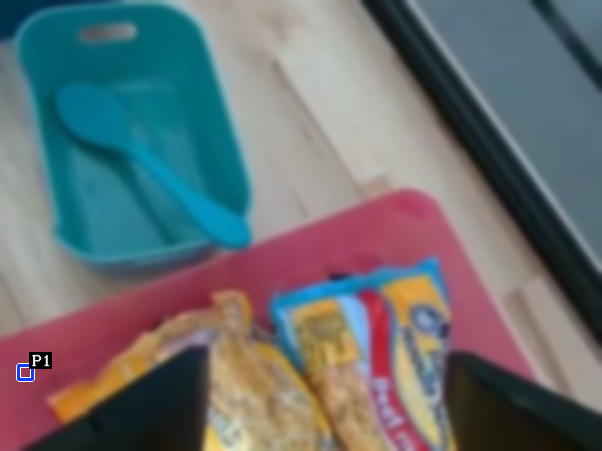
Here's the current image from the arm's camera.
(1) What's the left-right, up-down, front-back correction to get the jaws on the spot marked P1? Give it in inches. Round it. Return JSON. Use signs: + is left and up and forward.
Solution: {"left_in": 5, "up_in": -3, "forward_in": 5}
